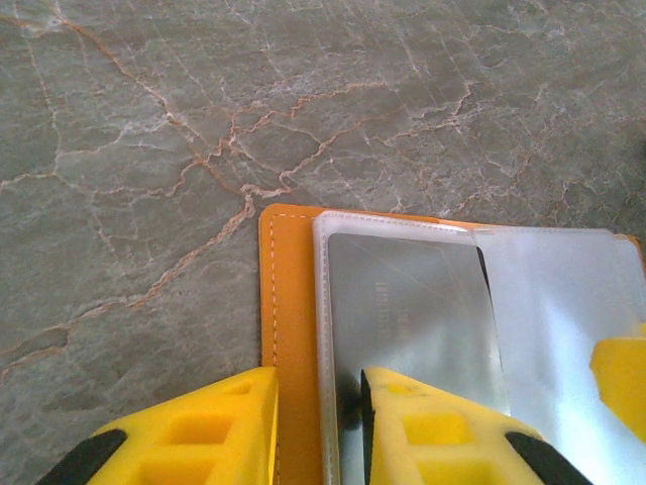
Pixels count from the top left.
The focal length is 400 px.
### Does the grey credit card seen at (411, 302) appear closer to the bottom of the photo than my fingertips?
no

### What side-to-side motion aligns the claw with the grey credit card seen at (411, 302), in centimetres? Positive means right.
2.5

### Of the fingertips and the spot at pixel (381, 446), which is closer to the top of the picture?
the fingertips

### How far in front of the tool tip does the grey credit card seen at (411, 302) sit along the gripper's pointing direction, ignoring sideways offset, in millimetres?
27

